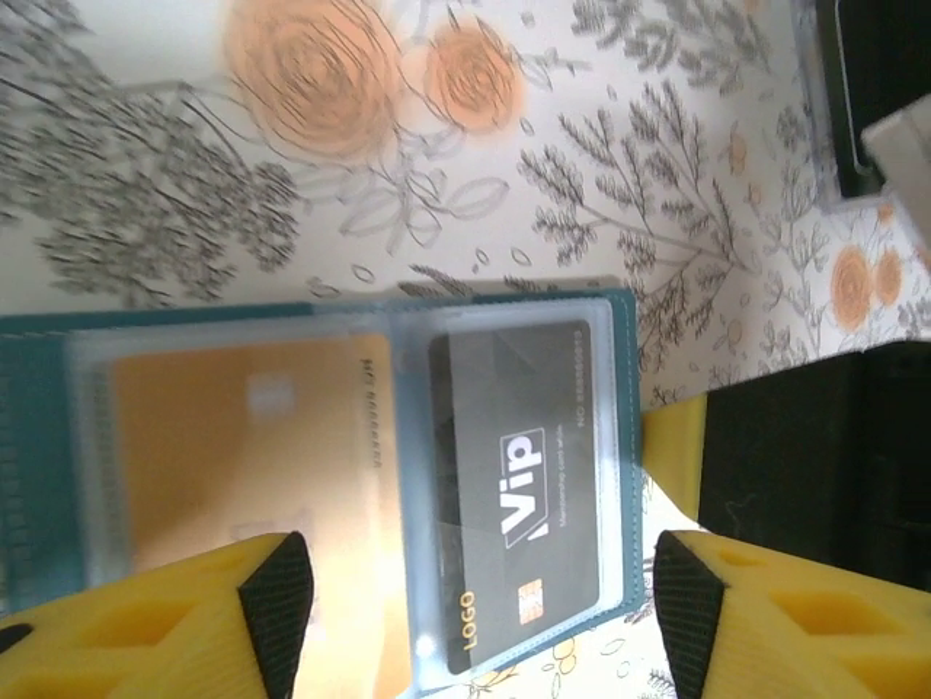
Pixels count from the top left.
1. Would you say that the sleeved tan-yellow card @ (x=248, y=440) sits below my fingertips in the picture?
no
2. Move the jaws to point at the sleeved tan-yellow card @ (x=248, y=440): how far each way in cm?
4.6 cm to the left and 0.7 cm up
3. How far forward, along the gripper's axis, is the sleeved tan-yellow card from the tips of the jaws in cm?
2.4 cm
